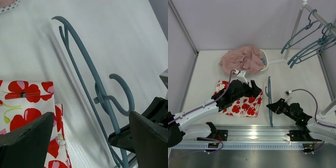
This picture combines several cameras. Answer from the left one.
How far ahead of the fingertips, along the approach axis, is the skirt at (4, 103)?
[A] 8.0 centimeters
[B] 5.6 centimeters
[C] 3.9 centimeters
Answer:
[A]
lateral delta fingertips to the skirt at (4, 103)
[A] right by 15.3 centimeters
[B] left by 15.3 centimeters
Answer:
[B]
